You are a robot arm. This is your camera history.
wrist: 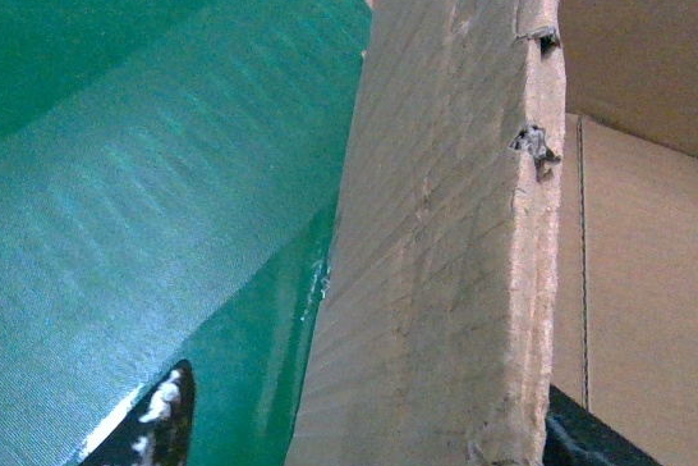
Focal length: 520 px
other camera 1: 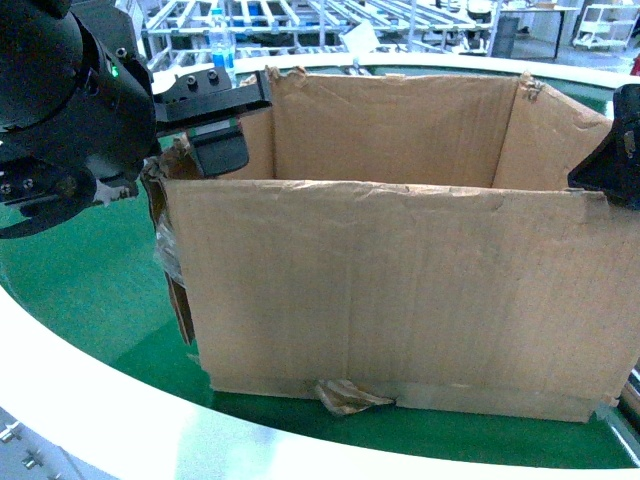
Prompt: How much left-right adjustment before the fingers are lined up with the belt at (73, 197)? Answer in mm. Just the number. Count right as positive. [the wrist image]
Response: -129

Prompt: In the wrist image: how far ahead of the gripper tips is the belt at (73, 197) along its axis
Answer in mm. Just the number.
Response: 181

